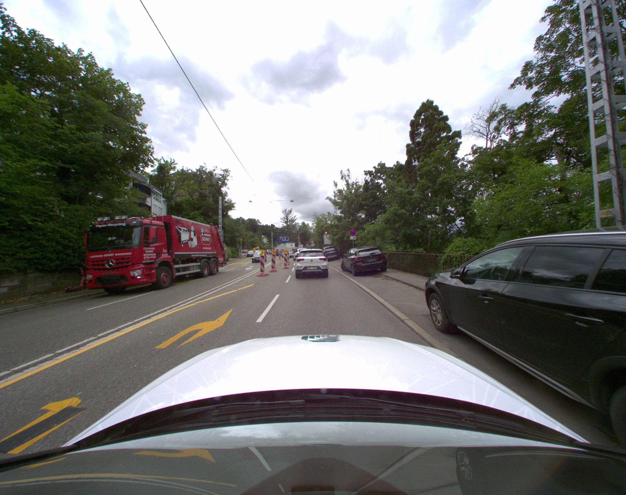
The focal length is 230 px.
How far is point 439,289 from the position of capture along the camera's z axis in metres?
3.74

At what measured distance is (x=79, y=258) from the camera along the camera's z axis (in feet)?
36.5

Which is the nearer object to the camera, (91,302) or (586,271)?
(586,271)

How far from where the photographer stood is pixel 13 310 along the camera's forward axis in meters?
7.63

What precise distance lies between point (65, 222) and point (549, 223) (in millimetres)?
19217

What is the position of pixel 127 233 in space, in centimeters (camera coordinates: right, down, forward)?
(-942, -62, 1163)

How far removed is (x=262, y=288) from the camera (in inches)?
369

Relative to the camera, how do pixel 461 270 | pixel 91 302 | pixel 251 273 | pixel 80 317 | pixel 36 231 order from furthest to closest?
pixel 251 273
pixel 36 231
pixel 91 302
pixel 80 317
pixel 461 270

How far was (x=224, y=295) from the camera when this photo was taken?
8.27m

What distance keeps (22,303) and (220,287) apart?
664 centimetres

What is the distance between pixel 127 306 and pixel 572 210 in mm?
12950

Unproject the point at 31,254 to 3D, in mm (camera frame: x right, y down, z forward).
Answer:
(-11394, 313, 9342)

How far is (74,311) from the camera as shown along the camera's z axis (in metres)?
7.08

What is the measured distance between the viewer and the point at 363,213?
2742cm

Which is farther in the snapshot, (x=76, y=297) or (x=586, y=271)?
(x=76, y=297)

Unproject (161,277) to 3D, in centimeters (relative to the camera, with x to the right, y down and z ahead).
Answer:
(-719, 143, 1080)

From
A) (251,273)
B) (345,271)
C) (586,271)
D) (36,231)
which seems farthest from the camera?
(251,273)

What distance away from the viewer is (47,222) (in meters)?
9.92

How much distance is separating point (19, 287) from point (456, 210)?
20872 mm

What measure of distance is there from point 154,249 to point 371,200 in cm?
2591

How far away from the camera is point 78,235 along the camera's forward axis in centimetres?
1102

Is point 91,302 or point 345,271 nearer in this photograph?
point 91,302

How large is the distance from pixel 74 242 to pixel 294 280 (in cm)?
1018
